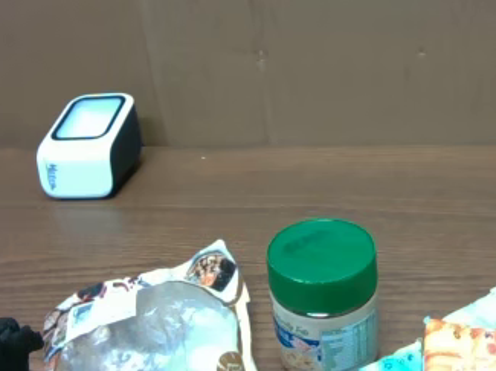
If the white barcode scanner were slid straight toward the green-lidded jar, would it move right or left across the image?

right

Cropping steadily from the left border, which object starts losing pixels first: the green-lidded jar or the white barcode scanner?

the white barcode scanner

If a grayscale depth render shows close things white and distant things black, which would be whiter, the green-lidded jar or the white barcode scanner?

the green-lidded jar

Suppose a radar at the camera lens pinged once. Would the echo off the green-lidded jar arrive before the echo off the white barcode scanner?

yes

